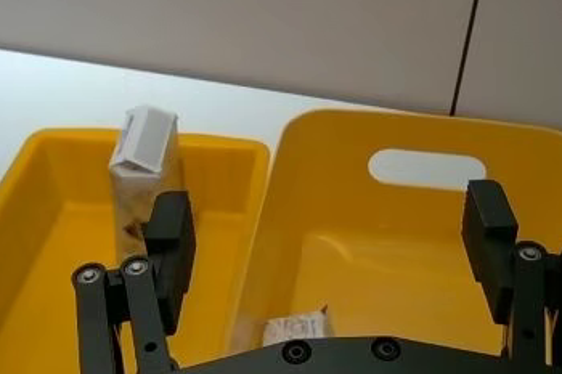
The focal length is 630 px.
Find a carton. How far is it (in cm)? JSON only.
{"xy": [299, 326], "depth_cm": 35.4}
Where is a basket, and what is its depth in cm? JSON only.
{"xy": [543, 191], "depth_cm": 44.2}
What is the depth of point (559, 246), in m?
0.430
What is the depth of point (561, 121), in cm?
61.2
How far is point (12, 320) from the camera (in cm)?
42.4
